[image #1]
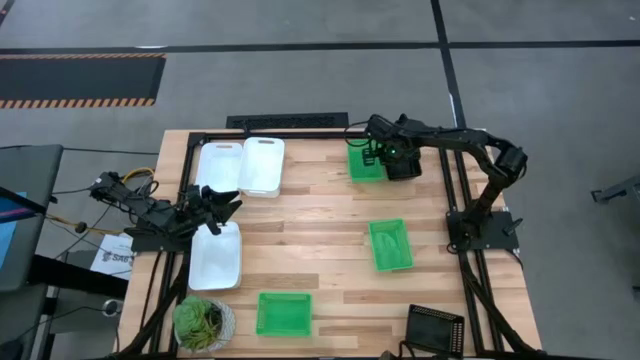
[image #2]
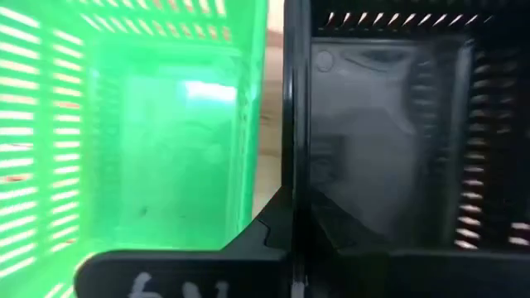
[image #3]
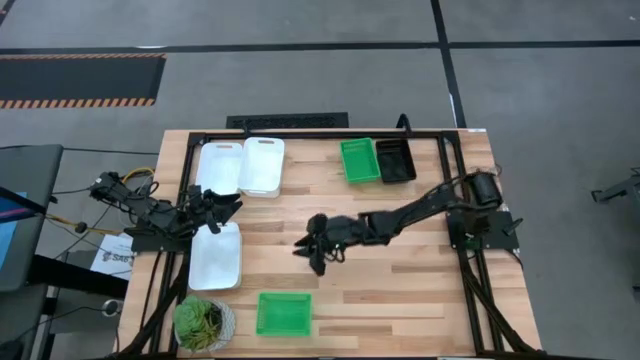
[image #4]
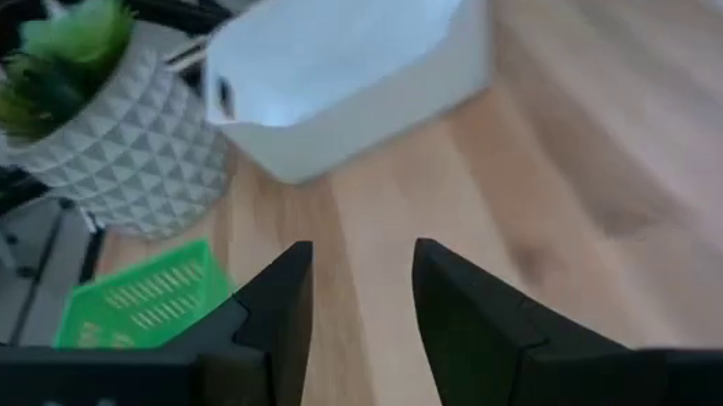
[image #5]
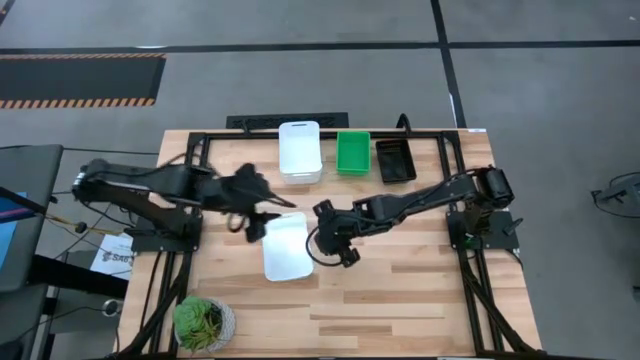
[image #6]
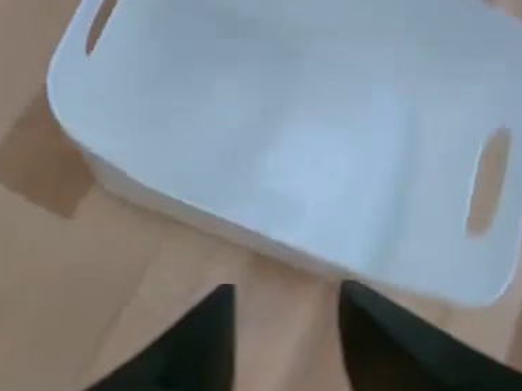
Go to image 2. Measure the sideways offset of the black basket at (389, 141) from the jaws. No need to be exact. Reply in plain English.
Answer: Should be 7 centimetres right.
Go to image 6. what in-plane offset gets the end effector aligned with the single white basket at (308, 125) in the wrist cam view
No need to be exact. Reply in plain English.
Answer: 3 centimetres right and 1 centimetre up, then it's aligned.
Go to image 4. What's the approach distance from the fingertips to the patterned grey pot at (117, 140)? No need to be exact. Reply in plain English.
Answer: Estimated 22 centimetres.
